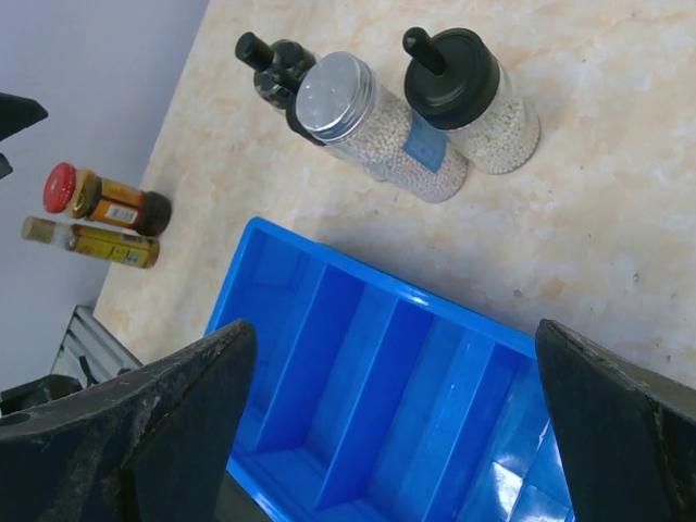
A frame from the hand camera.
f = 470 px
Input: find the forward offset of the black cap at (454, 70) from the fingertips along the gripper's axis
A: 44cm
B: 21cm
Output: B
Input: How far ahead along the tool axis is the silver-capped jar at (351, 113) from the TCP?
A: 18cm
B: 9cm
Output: A
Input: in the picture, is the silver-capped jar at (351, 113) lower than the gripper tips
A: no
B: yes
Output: A
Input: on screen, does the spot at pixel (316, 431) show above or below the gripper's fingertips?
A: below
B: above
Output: A
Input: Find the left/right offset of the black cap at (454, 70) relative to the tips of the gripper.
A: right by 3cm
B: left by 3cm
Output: A
